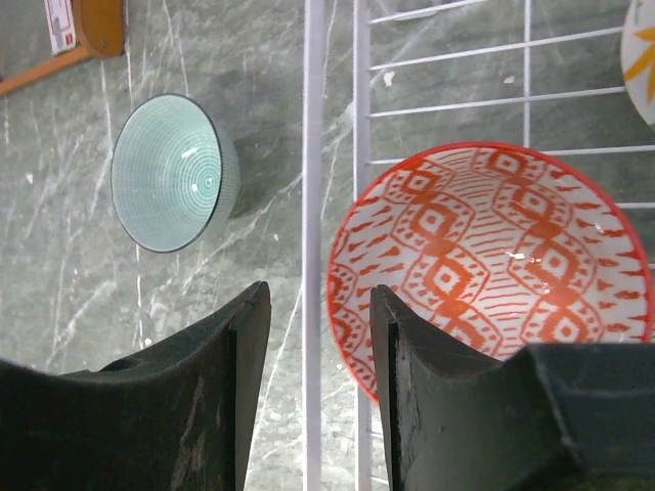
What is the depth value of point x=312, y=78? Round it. Maybe 18 cm.
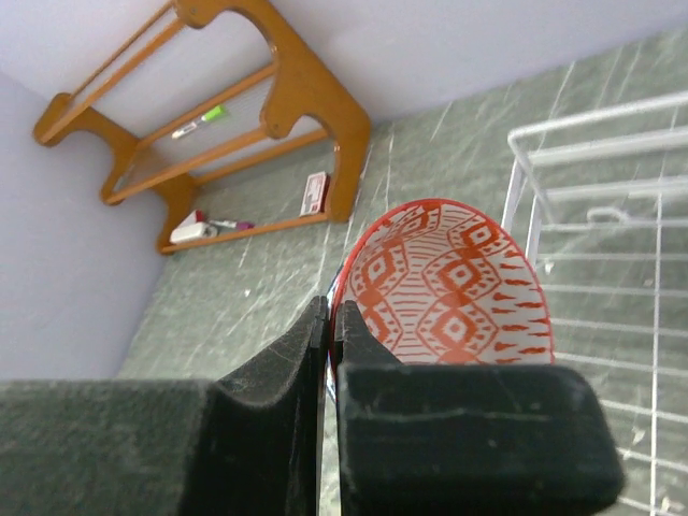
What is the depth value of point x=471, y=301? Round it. Maybe 21 cm.
